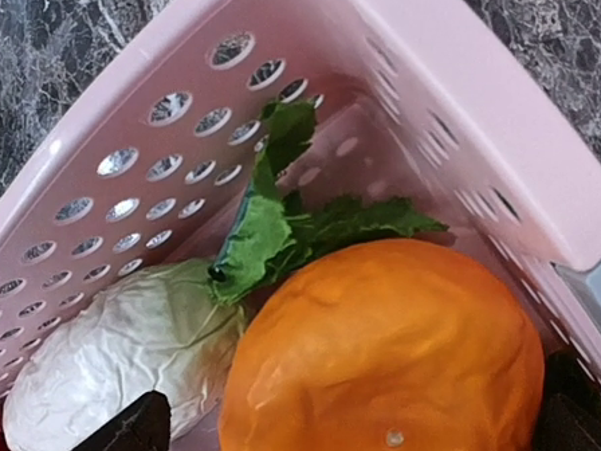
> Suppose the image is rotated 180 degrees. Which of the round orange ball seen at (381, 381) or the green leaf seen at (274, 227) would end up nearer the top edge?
the round orange ball
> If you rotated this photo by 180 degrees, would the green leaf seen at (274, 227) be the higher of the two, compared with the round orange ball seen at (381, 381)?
no
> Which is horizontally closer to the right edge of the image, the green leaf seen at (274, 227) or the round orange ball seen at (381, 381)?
the round orange ball
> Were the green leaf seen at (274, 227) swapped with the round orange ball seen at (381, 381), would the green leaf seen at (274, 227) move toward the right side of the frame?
yes
